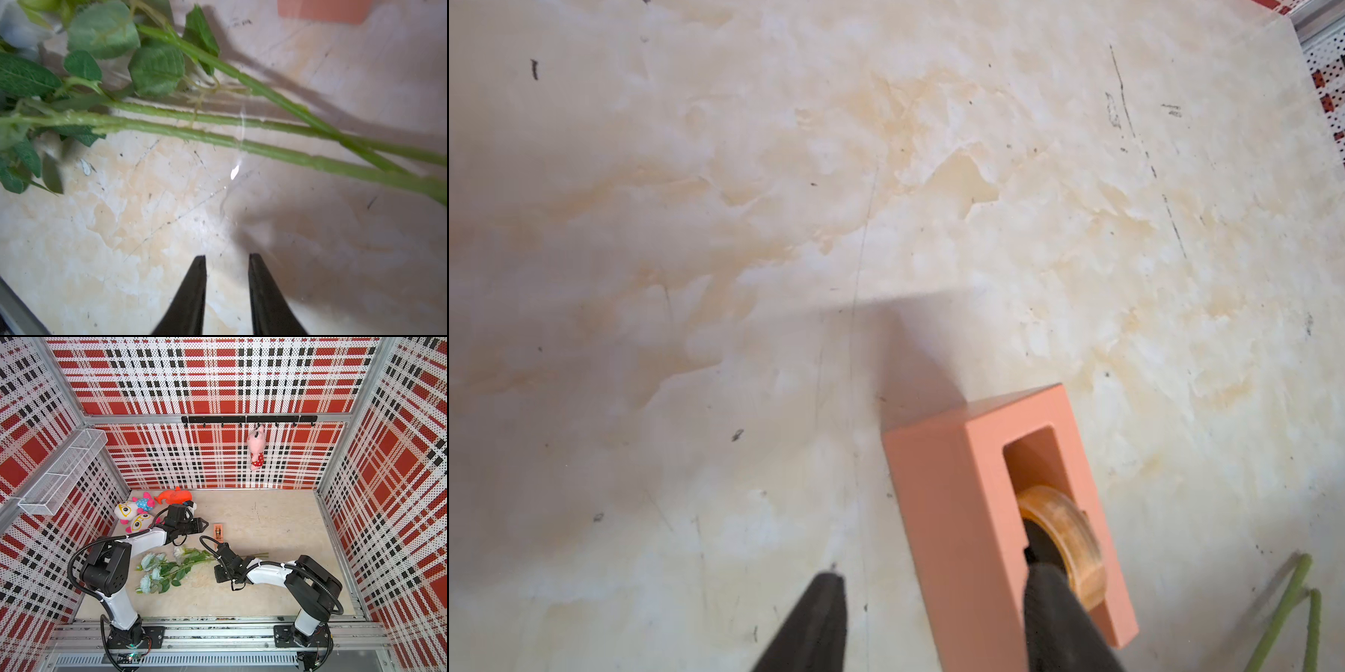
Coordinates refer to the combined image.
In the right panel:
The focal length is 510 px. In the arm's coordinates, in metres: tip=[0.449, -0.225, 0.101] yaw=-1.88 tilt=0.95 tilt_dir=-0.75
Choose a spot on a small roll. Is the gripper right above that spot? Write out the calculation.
Small roll: at (1061, 535)
Spot straight below the gripper: (798, 562)
Gap right in the picture ≈ 0.057 m
Gap up in the picture ≈ 0.008 m
Picture right, in the arm's axes = (cos(yaw), sin(yaw)) = (cos(-1.88), sin(-1.88)) = (-0.304, -0.953)
Picture up, in the arm's axes = (-sin(yaw), cos(yaw)) = (0.953, -0.304)
Move = gap right × picture right + gap up × picture up = 0.057 × (-0.304, -0.953) + 0.008 × (0.953, -0.304) = (-0.010, -0.057) m
New position = tip + move = (0.449, -0.225) + (-0.010, -0.057) = (0.439, -0.282) m
Distance to move = √((-0.010)² + (-0.057)²) = 0.058 m
Lined up (within 0.02 m)? 0.058 ≥ 0.02, so no
